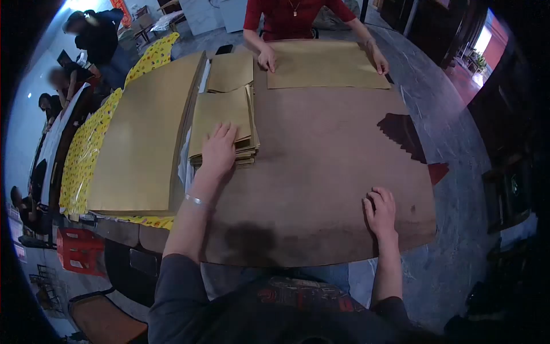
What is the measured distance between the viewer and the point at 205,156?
15.07 inches

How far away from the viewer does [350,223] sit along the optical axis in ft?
1.330

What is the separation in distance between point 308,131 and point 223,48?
68.1 cm

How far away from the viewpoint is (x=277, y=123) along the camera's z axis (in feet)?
1.716

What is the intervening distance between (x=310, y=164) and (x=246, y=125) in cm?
19.3

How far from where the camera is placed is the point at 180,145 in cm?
43.8

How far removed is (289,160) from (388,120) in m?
0.387

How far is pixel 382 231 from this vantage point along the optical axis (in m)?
0.354

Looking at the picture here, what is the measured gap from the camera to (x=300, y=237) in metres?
0.403

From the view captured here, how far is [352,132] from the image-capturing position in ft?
1.585

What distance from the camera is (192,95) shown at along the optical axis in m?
0.530

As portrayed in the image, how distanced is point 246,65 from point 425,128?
1383 mm

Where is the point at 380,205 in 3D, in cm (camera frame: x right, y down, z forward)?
(26.3, 8.3, 37.5)

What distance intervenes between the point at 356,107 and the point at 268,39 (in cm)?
70.6

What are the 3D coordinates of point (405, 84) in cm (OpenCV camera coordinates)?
(127.6, -86.3, 119.8)

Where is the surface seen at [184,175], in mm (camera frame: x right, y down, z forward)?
(-245, 7, 431)

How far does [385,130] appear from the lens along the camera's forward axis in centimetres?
49.3
